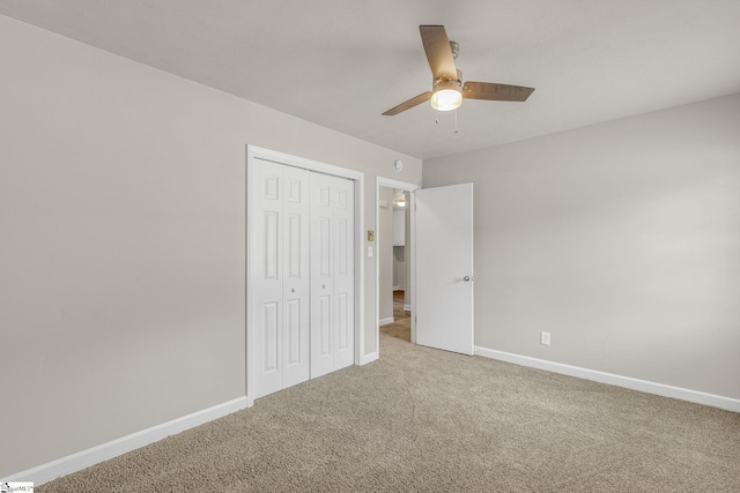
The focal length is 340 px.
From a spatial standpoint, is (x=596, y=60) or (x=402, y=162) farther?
(x=402, y=162)

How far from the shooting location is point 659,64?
2273 mm

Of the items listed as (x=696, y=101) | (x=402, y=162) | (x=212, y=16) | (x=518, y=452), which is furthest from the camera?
(x=402, y=162)

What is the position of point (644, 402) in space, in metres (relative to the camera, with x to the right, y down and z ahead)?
(2.35, 1.34, 2.94)

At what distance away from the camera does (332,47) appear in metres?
2.08

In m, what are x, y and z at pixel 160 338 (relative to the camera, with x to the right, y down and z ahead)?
(-1.44, 0.63, 2.35)

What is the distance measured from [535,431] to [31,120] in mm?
3718

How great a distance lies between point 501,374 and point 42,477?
11.8 feet

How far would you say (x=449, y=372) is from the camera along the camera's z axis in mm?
3635

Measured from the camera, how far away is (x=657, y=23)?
6.07 ft

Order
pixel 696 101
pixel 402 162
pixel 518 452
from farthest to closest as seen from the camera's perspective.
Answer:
pixel 402 162
pixel 696 101
pixel 518 452

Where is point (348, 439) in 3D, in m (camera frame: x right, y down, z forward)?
(-0.15, 1.34, 2.37)

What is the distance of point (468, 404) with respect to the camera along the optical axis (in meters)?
2.89

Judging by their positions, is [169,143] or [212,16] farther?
[169,143]

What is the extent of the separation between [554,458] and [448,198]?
2938 mm

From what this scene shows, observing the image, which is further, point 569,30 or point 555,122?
point 555,122

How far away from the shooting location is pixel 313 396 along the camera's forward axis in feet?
10.0

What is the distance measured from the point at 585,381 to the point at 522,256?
138 centimetres

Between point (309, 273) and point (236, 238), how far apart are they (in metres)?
0.89

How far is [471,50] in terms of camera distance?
210cm

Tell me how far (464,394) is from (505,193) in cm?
228

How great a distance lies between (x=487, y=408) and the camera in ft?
9.29

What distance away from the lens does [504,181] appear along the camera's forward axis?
13.2 feet
